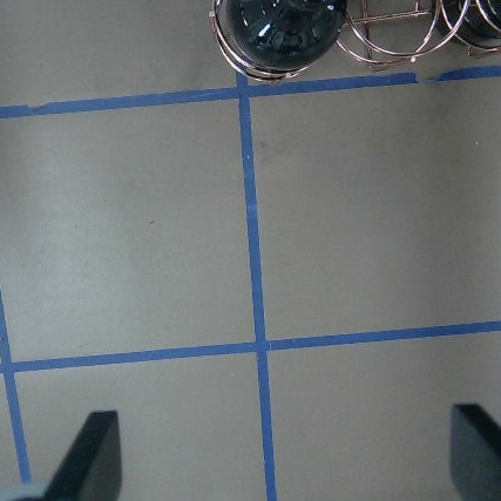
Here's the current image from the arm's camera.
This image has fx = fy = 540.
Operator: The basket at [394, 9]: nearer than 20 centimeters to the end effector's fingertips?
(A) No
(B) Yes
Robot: (A)
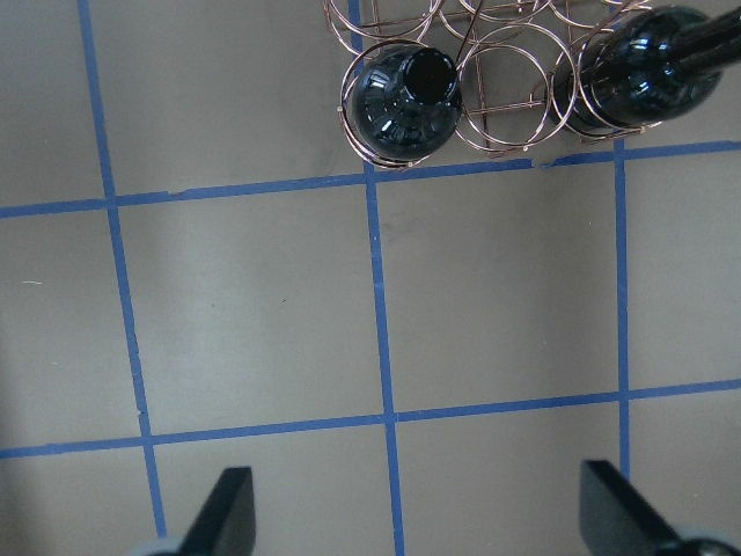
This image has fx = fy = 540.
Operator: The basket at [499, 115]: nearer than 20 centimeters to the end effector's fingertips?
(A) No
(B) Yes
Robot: (A)
